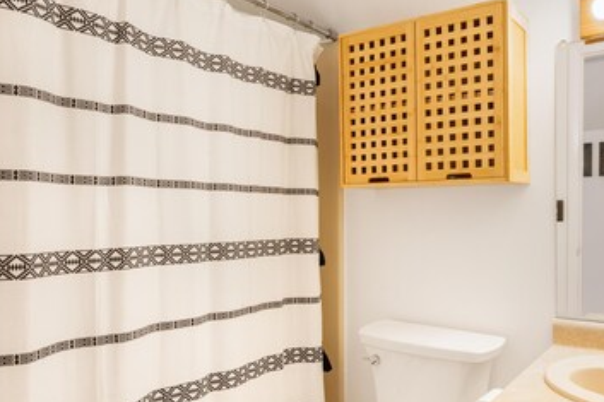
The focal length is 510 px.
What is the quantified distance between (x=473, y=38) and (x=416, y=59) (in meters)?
0.21

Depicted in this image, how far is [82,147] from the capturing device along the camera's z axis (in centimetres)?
145

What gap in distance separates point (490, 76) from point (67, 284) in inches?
53.2

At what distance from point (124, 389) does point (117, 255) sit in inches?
14.1

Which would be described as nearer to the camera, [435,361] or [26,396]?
[26,396]

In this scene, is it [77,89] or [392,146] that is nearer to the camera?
[77,89]

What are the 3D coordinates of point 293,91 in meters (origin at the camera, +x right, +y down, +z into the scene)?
(-0.02, -0.43, 2.03)

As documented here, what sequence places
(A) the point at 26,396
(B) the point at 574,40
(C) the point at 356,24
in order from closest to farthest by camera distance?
(A) the point at 26,396 < (B) the point at 574,40 < (C) the point at 356,24

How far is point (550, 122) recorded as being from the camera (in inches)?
66.1

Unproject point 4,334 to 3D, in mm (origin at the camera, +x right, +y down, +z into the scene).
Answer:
(-658, 304, 1295)

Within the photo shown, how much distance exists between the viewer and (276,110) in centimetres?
197

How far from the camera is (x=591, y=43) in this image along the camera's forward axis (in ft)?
5.20

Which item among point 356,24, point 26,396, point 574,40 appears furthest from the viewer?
point 356,24

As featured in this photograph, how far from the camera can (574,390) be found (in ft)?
3.76

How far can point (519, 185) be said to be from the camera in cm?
175

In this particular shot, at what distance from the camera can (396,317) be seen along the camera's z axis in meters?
2.08

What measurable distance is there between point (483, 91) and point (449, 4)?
0.47 meters

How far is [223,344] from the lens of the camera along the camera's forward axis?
1.75 m

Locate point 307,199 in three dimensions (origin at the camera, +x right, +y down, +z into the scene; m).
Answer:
(0.03, -0.01, 2.05)

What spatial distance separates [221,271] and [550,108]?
126cm

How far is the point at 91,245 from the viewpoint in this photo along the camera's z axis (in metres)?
1.45

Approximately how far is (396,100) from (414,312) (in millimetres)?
849

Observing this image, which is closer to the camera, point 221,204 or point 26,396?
point 26,396
